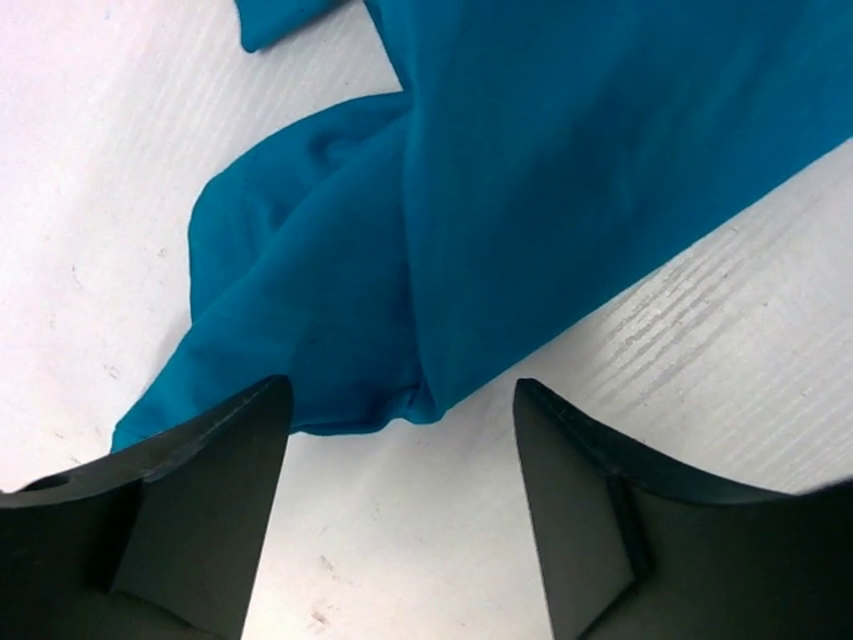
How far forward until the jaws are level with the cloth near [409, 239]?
about 2.2 centimeters
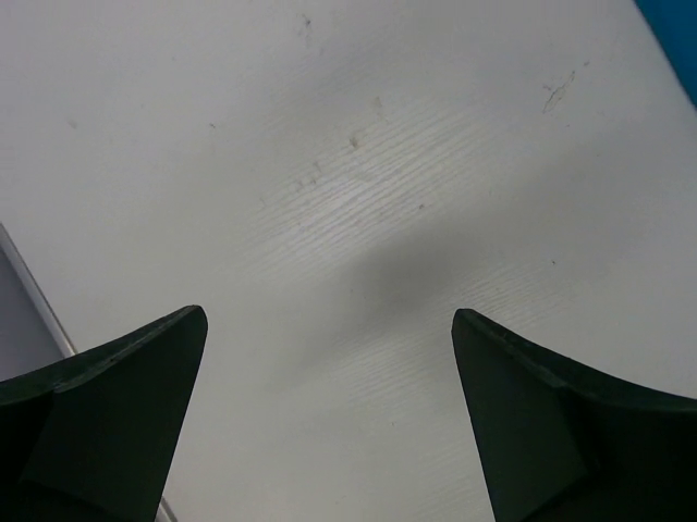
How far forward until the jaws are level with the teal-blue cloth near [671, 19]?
about 18.5 centimeters
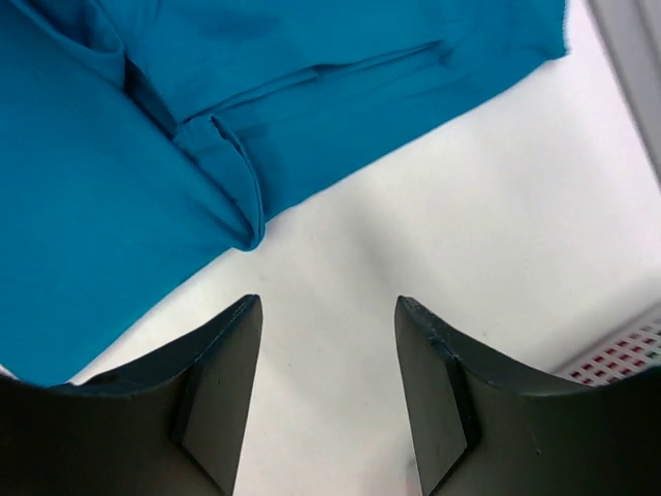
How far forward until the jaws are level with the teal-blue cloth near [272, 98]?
about 13.4 centimeters
